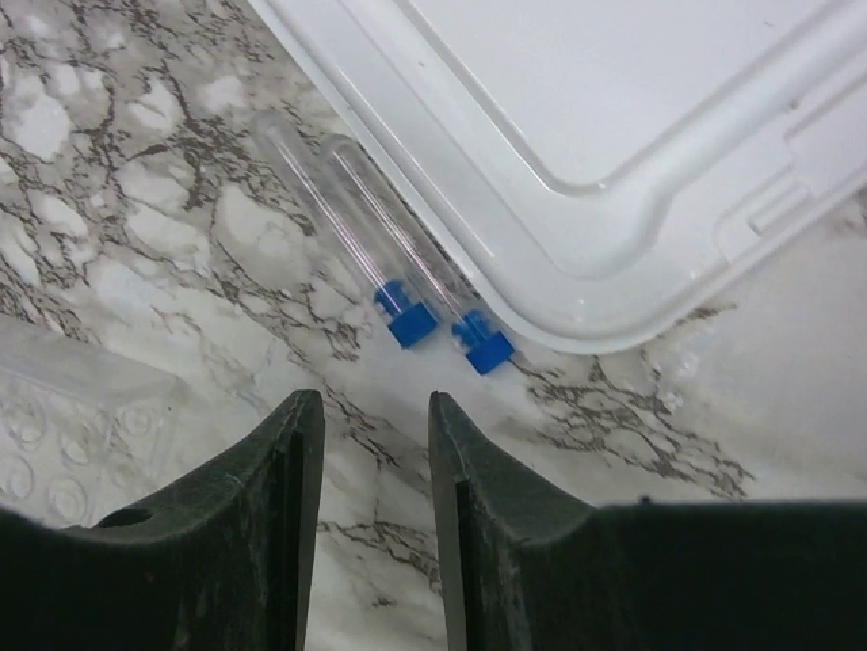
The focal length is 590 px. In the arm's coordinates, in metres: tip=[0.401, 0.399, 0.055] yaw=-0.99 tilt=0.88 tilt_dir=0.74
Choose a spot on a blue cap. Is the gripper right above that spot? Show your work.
Blue cap: pixel (413, 324)
Going straight down, the gripper lands at: (399, 388)
Error right in the picture ~ 0.007 m
Error up in the picture ~ 0.019 m
Picture right, in the arm's axes = (cos(yaw), sin(yaw)) = (cos(-0.99), sin(-0.99)) = (0.549, -0.836)
Picture up, in the arm's axes = (-sin(yaw), cos(yaw)) = (0.836, 0.549)
Move = error right * picture right + error up * picture up = 0.007 * (0.549, -0.836) + 0.019 * (0.836, 0.549) = (0.020, 0.005) m
New position = tip + move = (0.401, 0.399) + (0.020, 0.005) = (0.421, 0.404) m
Length of the move = sqrt(0.020**2 + 0.005**2) = 0.021 m
Lined up (within 0.02 m)? 0.021 >= 0.02, so no
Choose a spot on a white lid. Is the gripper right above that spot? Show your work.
White lid: pixel (612, 143)
Going straight down, the gripper lands at: (399, 388)
Error right in the picture ~ 0.062 m
Error up in the picture ~ 0.067 m
Picture right, in the arm's axes = (cos(yaw), sin(yaw)) = (cos(-0.99), sin(-0.99)) = (0.549, -0.836)
Picture up, in the arm's axes = (-sin(yaw), cos(yaw)) = (0.836, 0.549)
Move = error right * picture right + error up * picture up = 0.062 * (0.549, -0.836) + 0.067 * (0.836, 0.549) = (0.090, -0.015) m
New position = tip + move = (0.401, 0.399) + (0.090, -0.015) = (0.491, 0.384) m
Length of the move = sqrt(0.090**2 + (-0.015)**2) = 0.091 m
Lined up (within 0.02 m)? 0.091 >= 0.02, so no
